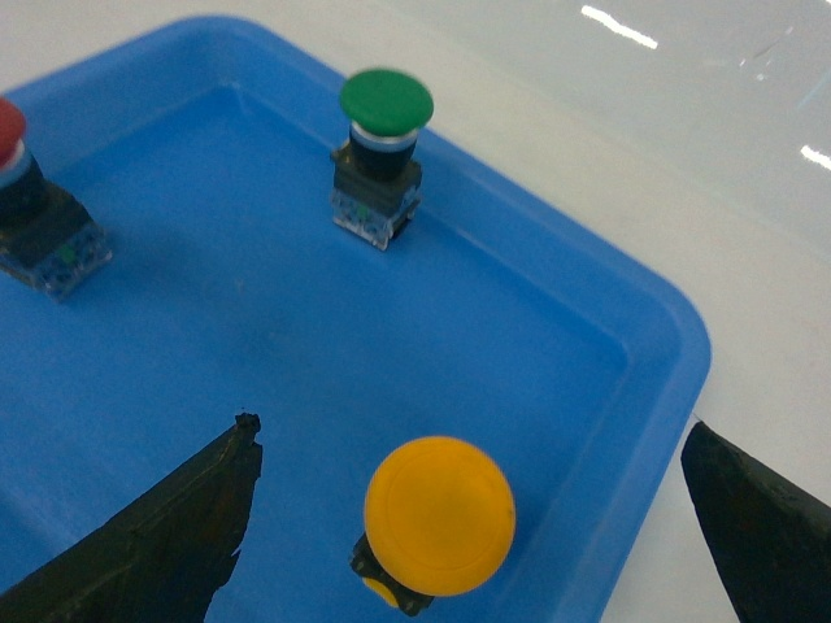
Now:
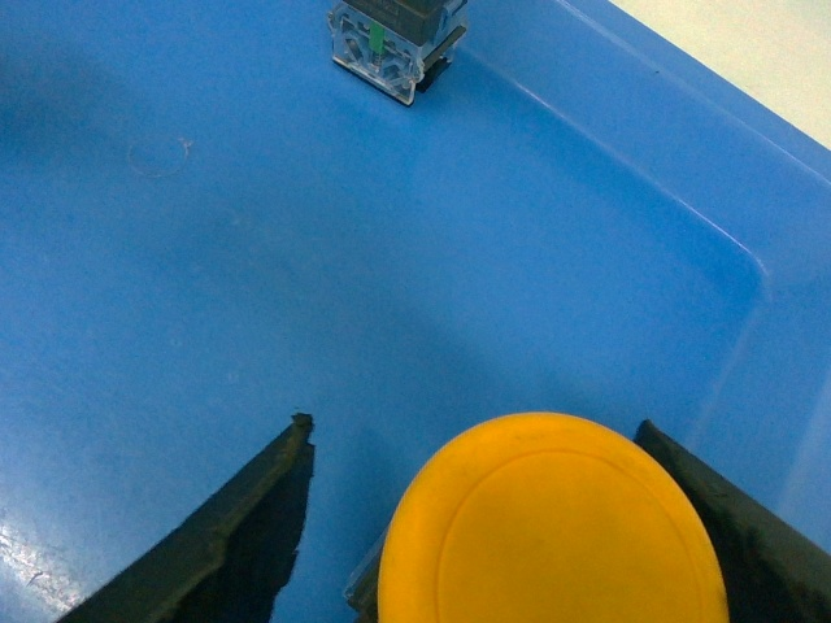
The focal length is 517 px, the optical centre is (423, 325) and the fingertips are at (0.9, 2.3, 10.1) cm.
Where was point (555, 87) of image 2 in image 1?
[480, 231]
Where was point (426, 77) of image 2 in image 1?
[395, 233]
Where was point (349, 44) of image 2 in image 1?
[344, 213]
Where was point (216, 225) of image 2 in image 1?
[259, 336]
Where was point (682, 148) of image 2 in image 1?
[566, 273]
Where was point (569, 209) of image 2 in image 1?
[494, 313]
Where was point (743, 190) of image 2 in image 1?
[607, 299]
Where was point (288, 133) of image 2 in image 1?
[306, 273]
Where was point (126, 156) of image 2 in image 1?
[202, 294]
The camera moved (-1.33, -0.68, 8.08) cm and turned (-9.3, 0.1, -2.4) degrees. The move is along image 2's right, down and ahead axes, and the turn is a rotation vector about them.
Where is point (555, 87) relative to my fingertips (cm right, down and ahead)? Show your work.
In image 1: (480, 231)
Lens distortion: small
Without the rotation = (480, 231) rotated by (9.3, -0.1, 2.4) degrees = (487, 144)
Shift in x = 487 - 555 = -68 px
Pixels from centre = 487 - 423 = 64 px
Depth = (focal length * move right - pixels from centre * move ahead) / shift = (517 * (-1.33) - 64 * 8.08) / (-68) = (-687.61 - 517.12) / (-68) = -1204.73 / (-68) = 17.7 cm
Right of the camera = (x - centre x) * depth / focal length = (555 - 423) * 17.7 / 517 = 4.5 cm
Down from the camera = (y - centre y) * depth / focal length = (87 - 325) * 17.7 / 517 = -8.1 cm
From the fingertips = (right, down, depth) - fingertips = (4.5, -8.1, 17.7) - (0.9, 2.3, 10.1) = (3.6, -10.4, 7.6) cm
Would closing now pinch that exact spot? no
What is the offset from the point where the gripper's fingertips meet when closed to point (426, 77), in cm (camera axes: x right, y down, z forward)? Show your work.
In image 1: (395, 233)
Lens distortion: small
Without the rotation = (395, 233) rotated by (9.3, -0.1, 2.4) degrees = (399, 142)
Shift in y = 142 - 77 = 65 px
Pixels from centre = 142 - 325 = -183 px
Depth = (focal length * move down - pixels from centre * move ahead) / shift = (517 * (-0.68) - (-183) * 8.08) / 65 = (-351.56 - (-1478.64)) / 65 = 1127.08 / 65 = 17.3 cm
Right of the camera ~ 0.1 cm
Down from the camera ~ -8.5 cm
From the fingertips = (right, down, depth) - fingertips = (0.1, -8.5, 17.3) - (0.9, 2.3, 10.1) = (-0.8, -10.8, 7.2) cm
Would closing now pinch that exact spot? no
